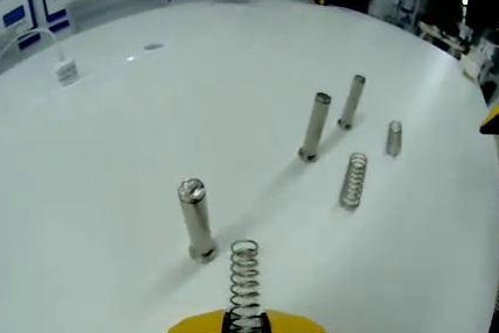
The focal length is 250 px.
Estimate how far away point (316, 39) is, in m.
0.457
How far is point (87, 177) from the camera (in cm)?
18.0
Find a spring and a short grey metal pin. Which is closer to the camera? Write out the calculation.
Spring: pixel (243, 260), depth ≈ 14.4 cm
Short grey metal pin: pixel (357, 85), depth ≈ 19.2 cm
Depths: 14.4 < 19.2
Closer: spring
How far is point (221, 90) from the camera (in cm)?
26.7
